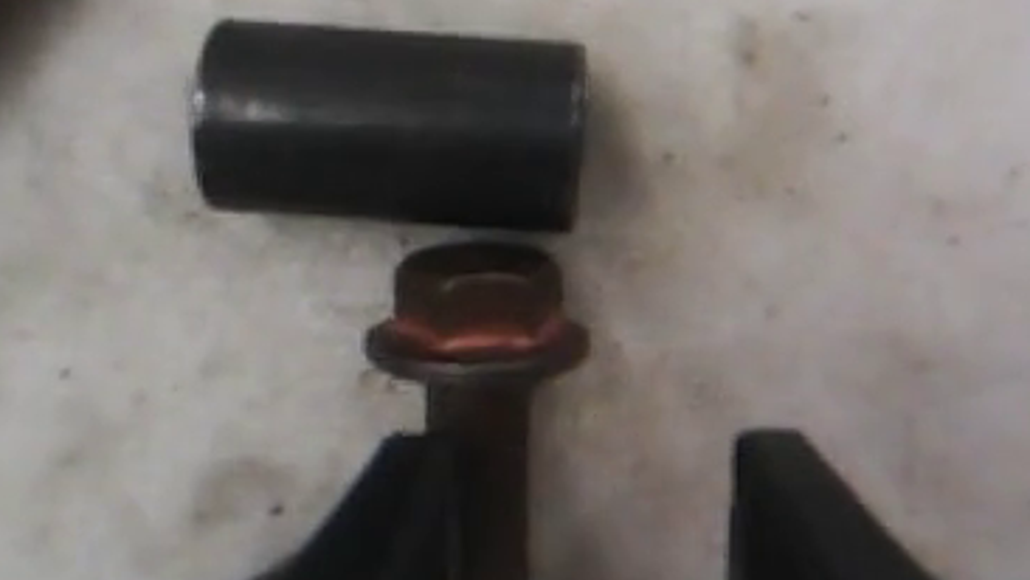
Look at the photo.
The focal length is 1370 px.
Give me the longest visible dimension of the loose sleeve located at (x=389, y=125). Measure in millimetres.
34 millimetres.
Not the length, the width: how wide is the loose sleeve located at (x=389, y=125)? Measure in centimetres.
1.6 centimetres.
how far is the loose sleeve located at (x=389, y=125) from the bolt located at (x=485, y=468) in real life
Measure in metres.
0.032 metres.
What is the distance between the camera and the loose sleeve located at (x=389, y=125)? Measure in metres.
0.119 metres.
